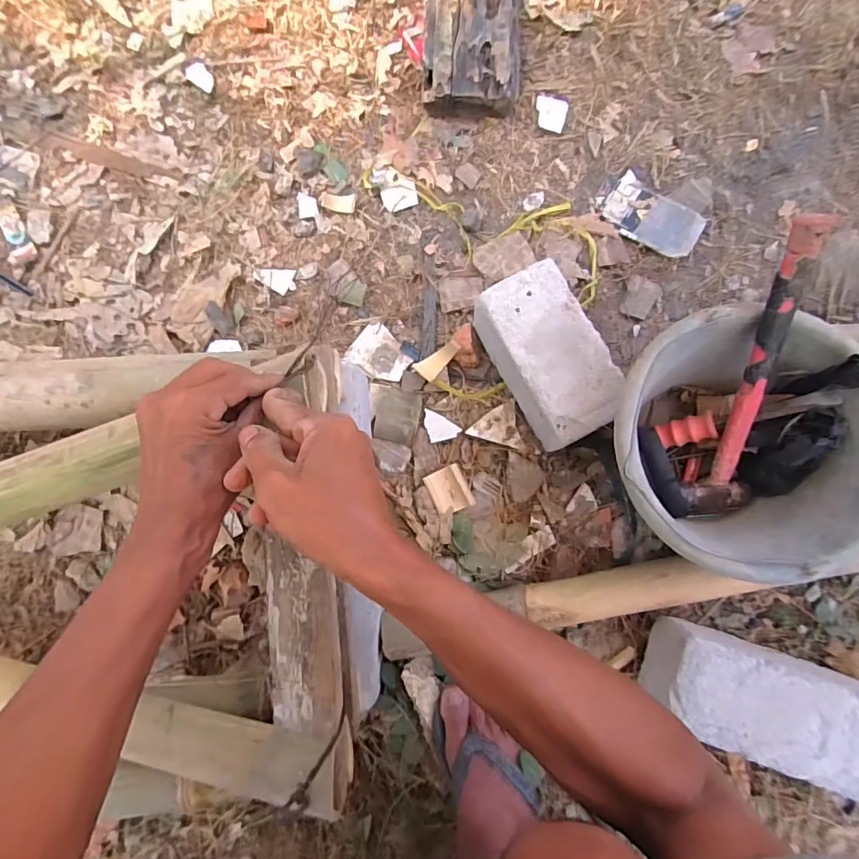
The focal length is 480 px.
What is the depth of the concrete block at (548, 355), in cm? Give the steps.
Endpoints: (503, 278), (593, 432)
Physical size ≈ 21.5 cm
Size in pixels = sqrt((593 - 503)^2 + (432 - 278)^2) = 178 px
Distance = focal length * physical size / size in pixels = 480 * 21.5 / 178 = 58.0 cm
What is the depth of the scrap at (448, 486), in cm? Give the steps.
Endpoints: (438, 469), (458, 511)
Physical size ≈ 5.9 cm
Size in pixels = sqrt((458 - 438)^2 + (511 - 469)^2) = 47 px
Distance = focal length * physical size / size in pixels = 480 * 5.9 / 47 = 60.3 cm
